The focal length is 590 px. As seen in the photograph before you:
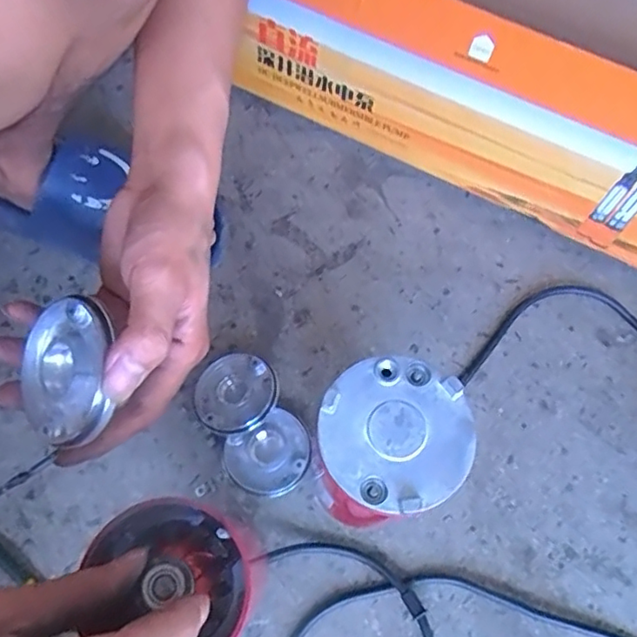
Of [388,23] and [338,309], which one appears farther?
[338,309]

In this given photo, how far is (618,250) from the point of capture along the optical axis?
22.29 inches

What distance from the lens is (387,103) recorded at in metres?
0.557

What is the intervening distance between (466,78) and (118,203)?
1.043ft

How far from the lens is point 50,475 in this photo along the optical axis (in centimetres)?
49.5

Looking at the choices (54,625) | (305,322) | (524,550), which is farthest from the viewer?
(305,322)

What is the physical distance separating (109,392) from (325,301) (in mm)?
322

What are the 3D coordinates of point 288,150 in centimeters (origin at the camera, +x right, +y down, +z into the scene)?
(-3.2, -18.2, 63.4)

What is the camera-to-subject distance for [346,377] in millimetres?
290

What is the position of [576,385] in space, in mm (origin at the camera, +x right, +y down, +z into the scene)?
(241, 62, 548)

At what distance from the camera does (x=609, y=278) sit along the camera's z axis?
58.2cm

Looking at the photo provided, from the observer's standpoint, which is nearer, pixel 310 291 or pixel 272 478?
pixel 272 478

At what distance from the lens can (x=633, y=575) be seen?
0.486 metres

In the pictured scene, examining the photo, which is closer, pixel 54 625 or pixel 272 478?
pixel 54 625

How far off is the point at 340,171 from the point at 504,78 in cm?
19.9

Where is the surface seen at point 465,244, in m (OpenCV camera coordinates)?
(0.149, -0.076, 0.596)

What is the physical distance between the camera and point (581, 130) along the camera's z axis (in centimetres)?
48.4

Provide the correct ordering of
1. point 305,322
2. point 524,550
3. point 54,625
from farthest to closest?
point 305,322
point 524,550
point 54,625

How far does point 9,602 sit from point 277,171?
1.597ft

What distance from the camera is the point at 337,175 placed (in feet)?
2.045

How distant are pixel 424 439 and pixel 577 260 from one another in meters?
0.398

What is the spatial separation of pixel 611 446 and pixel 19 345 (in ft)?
1.584

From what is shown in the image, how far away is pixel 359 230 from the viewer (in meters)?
0.598
